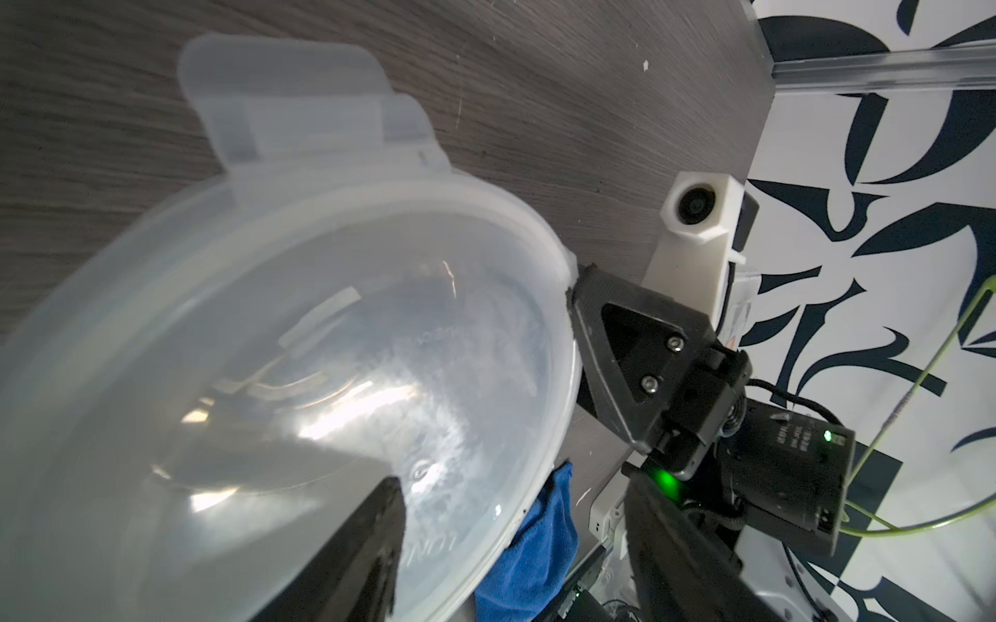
What do the fingertips have to move, sideways, up/down and forward/back, to reach the blue cloth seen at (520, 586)? Answer in a sentence.

From the current fingertip position, the blue cloth is reached by moving 1.2 centimetres to the right, 25.3 centimetres down and 10.0 centimetres forward.

